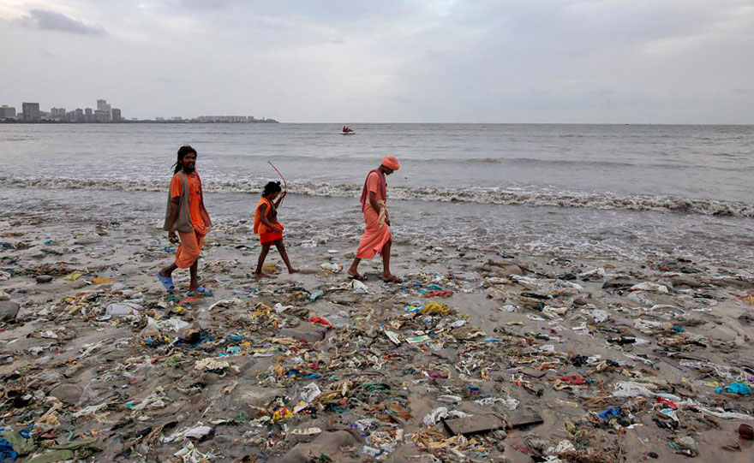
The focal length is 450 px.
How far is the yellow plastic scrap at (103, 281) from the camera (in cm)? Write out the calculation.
Endpoints: (90, 280), (113, 280)
Real size ≈ 32.5 cm
Size in the image = 113 - 90 = 23 px
Distance from the camera = focal length * real size / size in the image = 450 * 32.5 / 23 = 635.9 cm
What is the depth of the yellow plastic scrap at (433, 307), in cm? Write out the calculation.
Endpoints: (419, 310), (451, 309)
Real size ≈ 37.2 cm
Size in the image = sqrt((451 - 419)^2 + (310 - 309)^2) = 32 px
Distance from the camera = focal length * real size / size in the image = 450 * 37.2 / 32 = 523.1 cm
